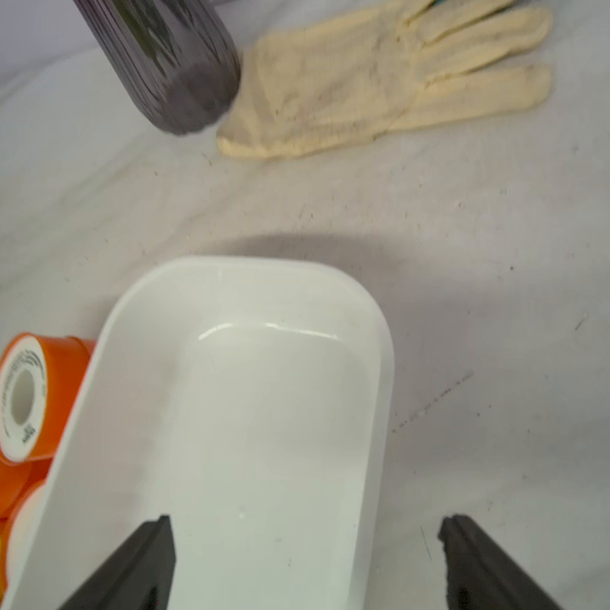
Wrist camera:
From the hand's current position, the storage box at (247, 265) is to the left.
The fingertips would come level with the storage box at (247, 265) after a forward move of 12 centimeters.
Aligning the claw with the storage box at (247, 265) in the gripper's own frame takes 3 centimeters left and 3 centimeters up.
